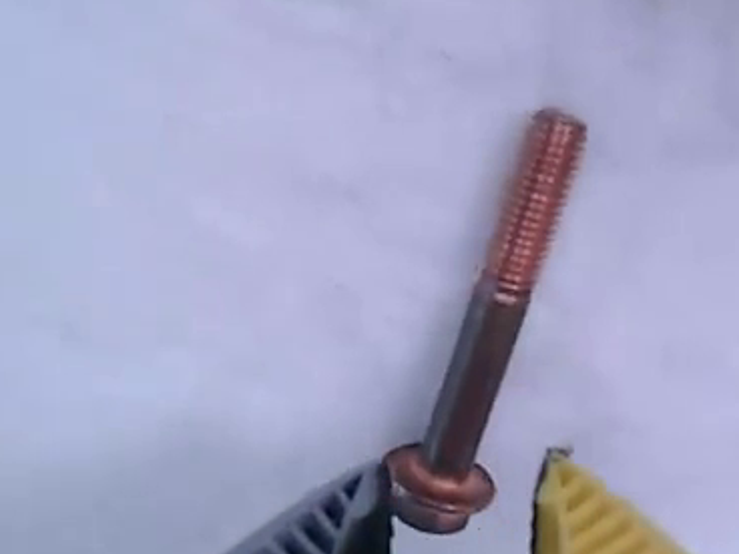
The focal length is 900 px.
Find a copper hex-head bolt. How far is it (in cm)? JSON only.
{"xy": [438, 480], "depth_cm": 16.1}
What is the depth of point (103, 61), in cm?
14.6
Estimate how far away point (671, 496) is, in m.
0.188
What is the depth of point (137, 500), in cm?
17.8
